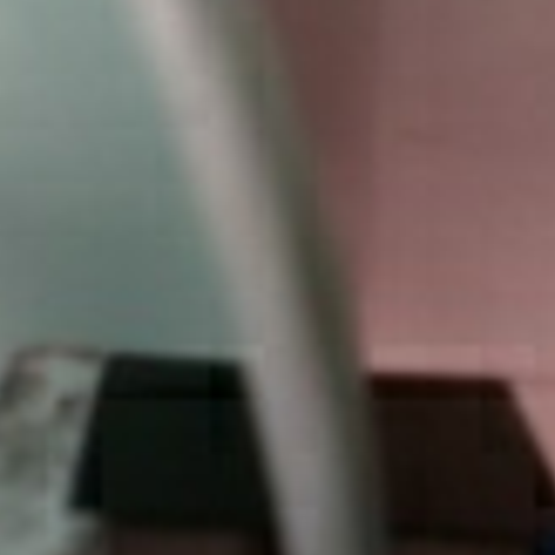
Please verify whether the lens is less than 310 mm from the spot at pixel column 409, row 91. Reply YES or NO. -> YES
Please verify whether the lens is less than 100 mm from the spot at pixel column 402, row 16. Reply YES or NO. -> NO
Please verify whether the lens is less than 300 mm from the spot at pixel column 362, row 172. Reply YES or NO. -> YES
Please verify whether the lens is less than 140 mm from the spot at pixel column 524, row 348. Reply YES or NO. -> NO
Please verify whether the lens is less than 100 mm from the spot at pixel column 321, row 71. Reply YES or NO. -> NO
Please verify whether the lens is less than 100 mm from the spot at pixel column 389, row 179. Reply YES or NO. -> NO
